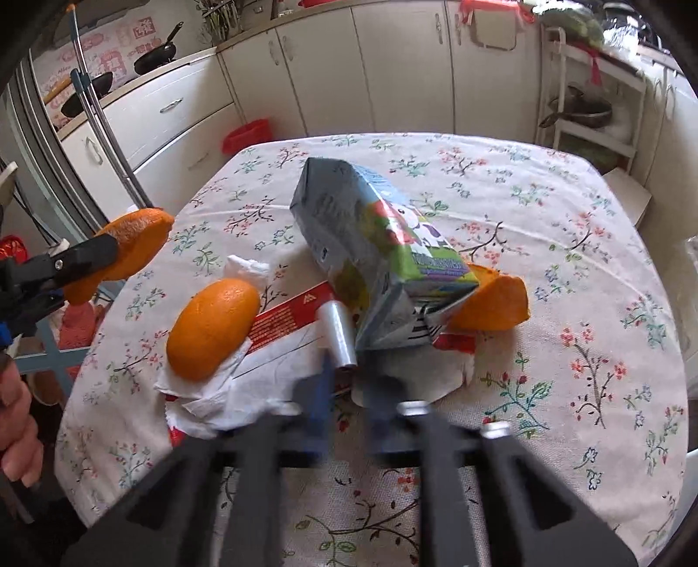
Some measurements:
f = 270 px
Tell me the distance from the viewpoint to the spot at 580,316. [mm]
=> 118
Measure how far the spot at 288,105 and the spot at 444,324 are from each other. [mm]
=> 1363
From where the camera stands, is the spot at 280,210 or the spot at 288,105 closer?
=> spot at 280,210
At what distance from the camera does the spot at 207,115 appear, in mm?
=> 951
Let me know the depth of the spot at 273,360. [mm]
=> 141
